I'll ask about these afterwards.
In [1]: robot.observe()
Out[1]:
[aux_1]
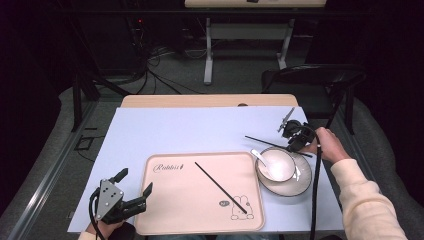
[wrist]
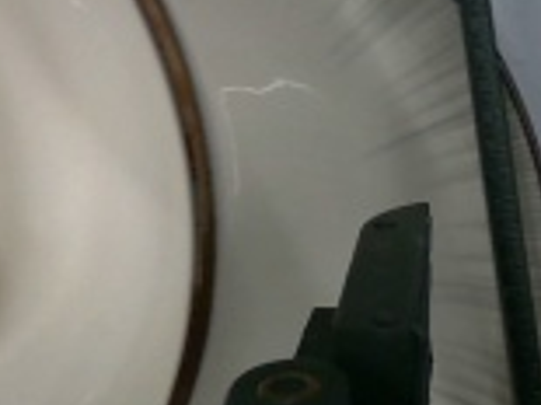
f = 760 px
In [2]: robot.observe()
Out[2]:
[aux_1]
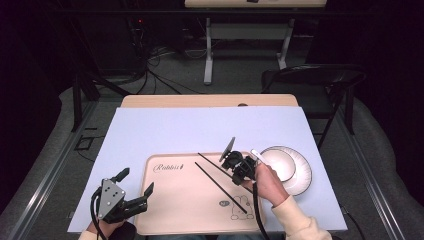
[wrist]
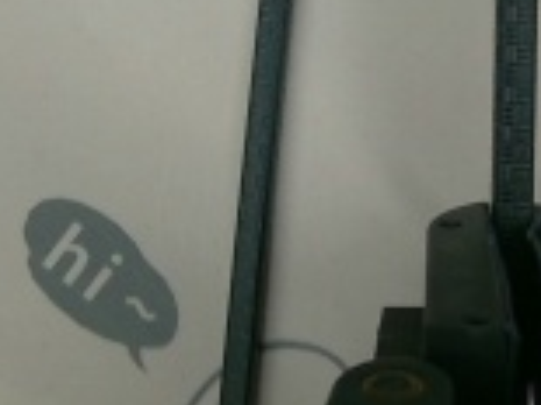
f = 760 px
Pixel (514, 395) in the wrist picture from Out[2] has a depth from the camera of 7.5 cm.
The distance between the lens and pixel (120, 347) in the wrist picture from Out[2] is 14.2 cm.
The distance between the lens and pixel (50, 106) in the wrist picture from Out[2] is 13.8 cm.
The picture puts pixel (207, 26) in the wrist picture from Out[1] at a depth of 14.5 cm.
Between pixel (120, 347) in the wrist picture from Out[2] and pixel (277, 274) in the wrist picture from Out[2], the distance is 3.1 cm.
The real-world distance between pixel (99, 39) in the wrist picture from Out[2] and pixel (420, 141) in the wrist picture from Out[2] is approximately 5.5 cm.
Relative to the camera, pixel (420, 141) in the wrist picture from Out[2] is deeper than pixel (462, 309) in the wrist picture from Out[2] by 4.7 cm.
